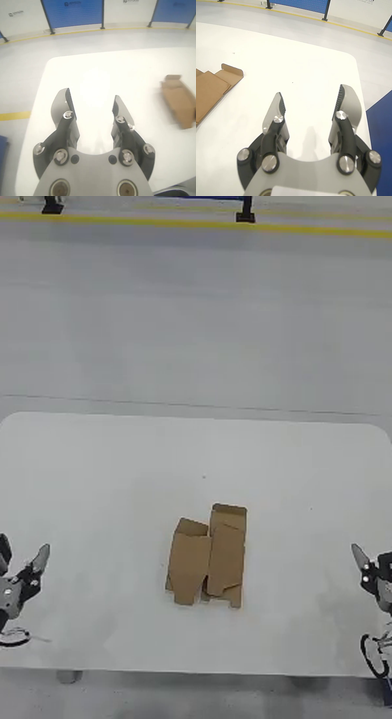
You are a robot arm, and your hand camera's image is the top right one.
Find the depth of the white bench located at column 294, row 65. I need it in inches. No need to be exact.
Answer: ~15 inches
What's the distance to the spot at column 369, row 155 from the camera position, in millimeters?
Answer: ~67 millimeters
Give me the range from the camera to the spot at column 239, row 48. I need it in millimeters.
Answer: ~420 millimeters
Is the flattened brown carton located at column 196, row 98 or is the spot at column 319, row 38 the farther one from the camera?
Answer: the spot at column 319, row 38
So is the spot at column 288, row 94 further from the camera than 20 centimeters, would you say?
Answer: yes
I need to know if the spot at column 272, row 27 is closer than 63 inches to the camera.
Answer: no
